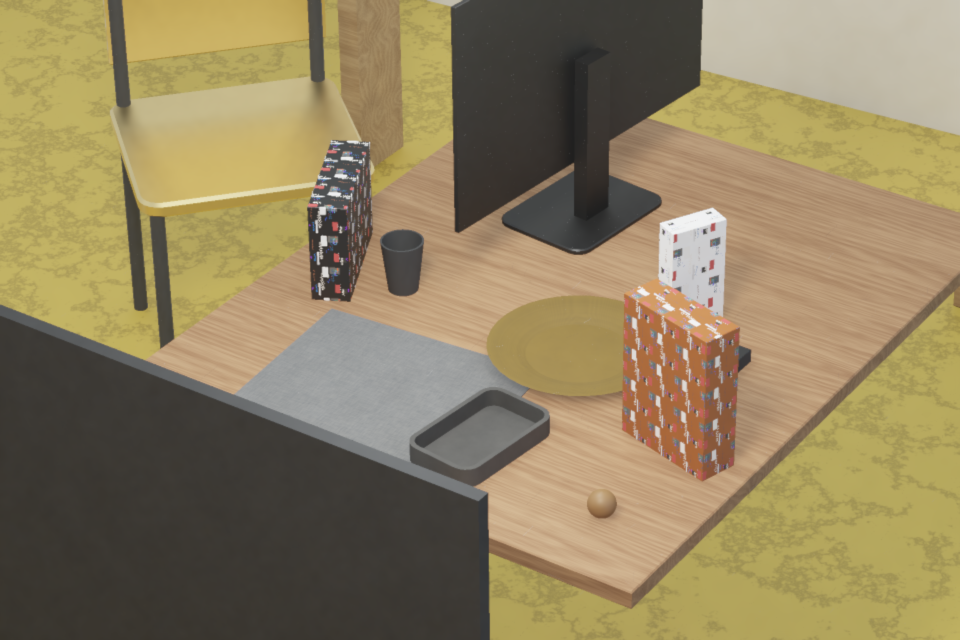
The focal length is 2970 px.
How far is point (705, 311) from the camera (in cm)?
395.9
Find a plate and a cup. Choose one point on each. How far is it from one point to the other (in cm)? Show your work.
Plate: at (562, 345), depth: about 429.6 cm
Cup: at (402, 260), depth: about 438.1 cm
Gap across the image: about 26.5 cm
Depth gap = 438.1 - 429.6 = 8.5 cm
Distance = sqrt(gap across the image^2 + depth gap^2) = sqrt(26.5^2 + 8.5^2) = 27.8 cm
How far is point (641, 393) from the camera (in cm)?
405.2
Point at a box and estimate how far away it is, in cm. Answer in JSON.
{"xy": [340, 220], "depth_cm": 433.9}
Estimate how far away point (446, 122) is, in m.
6.568
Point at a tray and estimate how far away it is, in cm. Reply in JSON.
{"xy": [480, 436], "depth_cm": 410.5}
